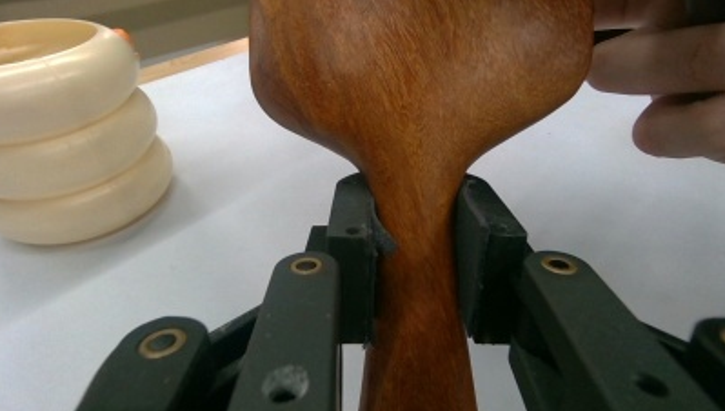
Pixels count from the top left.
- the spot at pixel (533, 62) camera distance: 8.3 cm
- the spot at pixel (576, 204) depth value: 25.2 cm
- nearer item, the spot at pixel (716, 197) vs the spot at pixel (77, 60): The spot at pixel (77, 60)
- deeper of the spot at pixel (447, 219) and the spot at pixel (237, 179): The spot at pixel (237, 179)
